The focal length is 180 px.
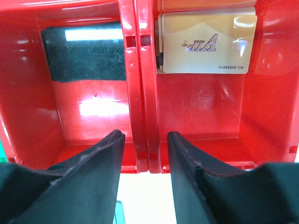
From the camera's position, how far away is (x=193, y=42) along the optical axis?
0.17 meters

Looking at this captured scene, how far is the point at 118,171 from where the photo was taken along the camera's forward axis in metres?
0.12

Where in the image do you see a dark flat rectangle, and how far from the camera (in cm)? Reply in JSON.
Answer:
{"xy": [84, 53], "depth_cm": 18.4}

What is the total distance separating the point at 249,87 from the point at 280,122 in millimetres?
52

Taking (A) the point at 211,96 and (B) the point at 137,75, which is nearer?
(B) the point at 137,75

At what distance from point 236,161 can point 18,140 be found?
0.21 m

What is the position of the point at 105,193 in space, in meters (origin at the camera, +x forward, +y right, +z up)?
(0.094, -0.022, -0.043)

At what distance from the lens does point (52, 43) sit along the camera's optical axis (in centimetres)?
18.2

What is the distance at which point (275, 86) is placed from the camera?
0.16 meters

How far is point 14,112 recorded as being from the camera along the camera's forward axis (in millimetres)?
157

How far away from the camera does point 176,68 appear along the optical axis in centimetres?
18.0

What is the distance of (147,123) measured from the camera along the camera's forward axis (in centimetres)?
13.9

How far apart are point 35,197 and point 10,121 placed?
0.474 feet

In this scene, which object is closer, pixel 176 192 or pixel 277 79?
pixel 176 192

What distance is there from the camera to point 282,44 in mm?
150

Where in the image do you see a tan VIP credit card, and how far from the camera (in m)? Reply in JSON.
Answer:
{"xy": [208, 44], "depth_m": 0.171}

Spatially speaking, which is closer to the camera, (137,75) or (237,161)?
(137,75)

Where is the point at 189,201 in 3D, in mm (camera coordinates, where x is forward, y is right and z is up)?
(81, 18, -41)

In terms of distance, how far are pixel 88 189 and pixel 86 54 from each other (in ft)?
0.49
